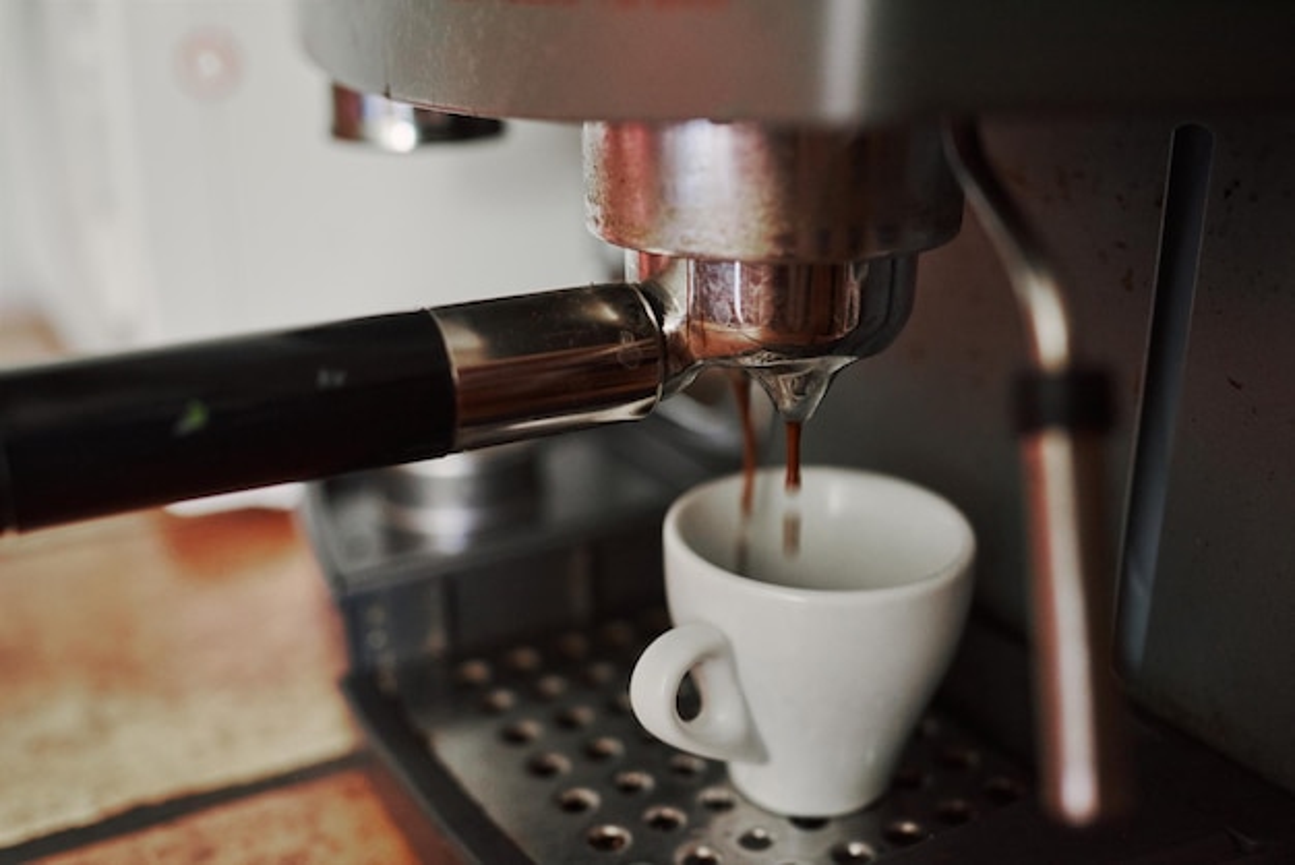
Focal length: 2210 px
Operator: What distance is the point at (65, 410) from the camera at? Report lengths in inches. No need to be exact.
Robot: Approximately 15 in
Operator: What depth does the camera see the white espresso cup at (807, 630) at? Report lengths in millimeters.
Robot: Approximately 456 mm
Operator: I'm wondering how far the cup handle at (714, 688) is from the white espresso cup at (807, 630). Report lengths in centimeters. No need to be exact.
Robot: Approximately 3 cm
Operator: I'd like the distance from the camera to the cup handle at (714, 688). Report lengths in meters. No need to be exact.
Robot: Approximately 0.47 m
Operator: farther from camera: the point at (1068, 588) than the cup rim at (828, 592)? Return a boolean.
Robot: False
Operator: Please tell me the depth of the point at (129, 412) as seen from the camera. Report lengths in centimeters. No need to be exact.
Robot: Approximately 38 cm
